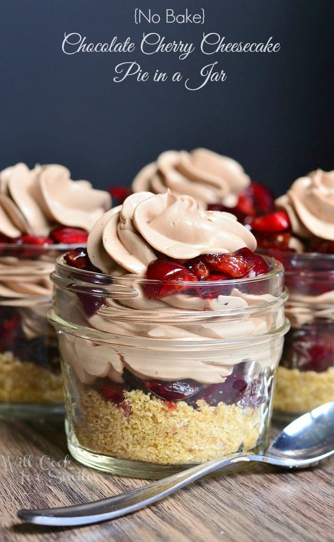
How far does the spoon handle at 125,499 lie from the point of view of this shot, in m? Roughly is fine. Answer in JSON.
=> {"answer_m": 0.27}
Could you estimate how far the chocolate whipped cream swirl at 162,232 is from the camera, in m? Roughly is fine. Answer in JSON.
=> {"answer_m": 0.29}
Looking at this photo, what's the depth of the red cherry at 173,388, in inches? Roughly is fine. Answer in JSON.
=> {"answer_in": 11}
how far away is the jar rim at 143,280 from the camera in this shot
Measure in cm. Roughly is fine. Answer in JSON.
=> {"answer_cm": 28}
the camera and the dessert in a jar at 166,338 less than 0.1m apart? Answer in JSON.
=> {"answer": false}
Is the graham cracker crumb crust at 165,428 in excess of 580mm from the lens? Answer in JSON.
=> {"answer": false}
